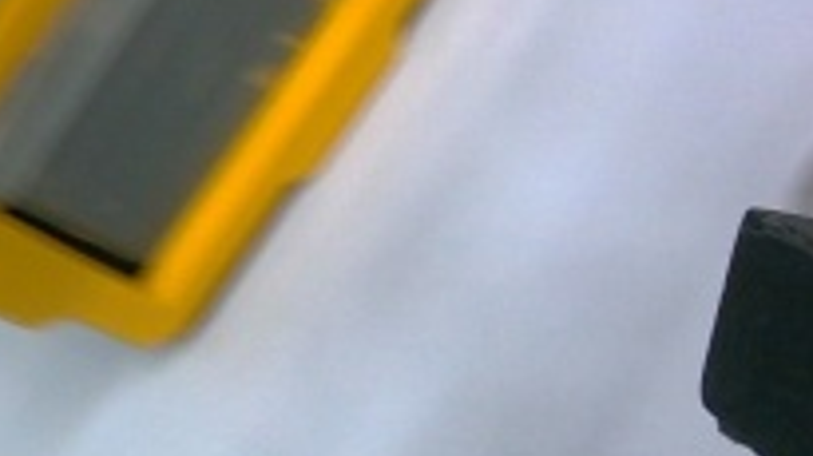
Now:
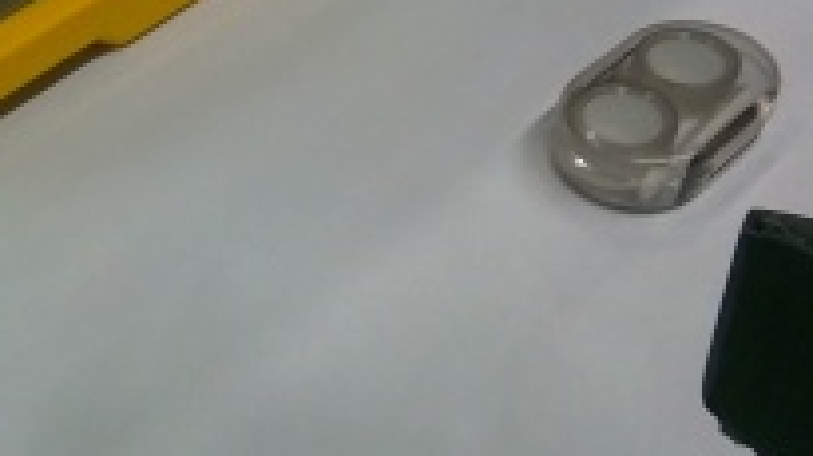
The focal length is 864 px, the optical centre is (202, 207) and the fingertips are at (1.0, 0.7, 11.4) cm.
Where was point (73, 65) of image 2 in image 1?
[271, 222]
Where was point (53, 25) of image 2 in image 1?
[242, 188]
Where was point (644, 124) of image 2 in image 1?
out of view
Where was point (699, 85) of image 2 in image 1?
out of view
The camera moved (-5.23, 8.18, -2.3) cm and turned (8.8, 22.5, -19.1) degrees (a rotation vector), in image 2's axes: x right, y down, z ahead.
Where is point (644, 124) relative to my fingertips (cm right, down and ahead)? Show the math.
In image 1: out of view, so can't triangulate
Estimated depth ≈ 22.1 cm
Right of the camera = (x − centre x) × depth / focal length = (644 − 202) × 22.1 / 864 = 11.3 cm
Down from the camera = (y − centre y) × depth / focal length = (124 − 207) × 22.1 / 864 = -2.1 cm
Offset = (right, down, depth) − fingertips = (11.3, -2.1, 22.1) − (1.0, 0.7, 11.4) = (10.3, -2.8, 10.7) cm
Would closing now pinch that exact spot? no
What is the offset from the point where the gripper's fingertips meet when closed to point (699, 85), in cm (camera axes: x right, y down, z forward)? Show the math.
In image 1: out of view, so can't triangulate
Estimated depth ≈ 22.7 cm
Right of the camera = (x − centre x) × depth / focal length = (699 − 202) × 22.7 / 864 = 13.1 cm
Down from the camera = (y − centre y) × depth / focal length = (85 − 207) × 22.7 / 864 = -3.2 cm
Offset = (right, down, depth) − fingertips = (13.1, -3.2, 22.7) − (1.0, 0.7, 11.4) = (12.1, -3.9, 11.3) cm
Would closing now pinch that exact spot? no
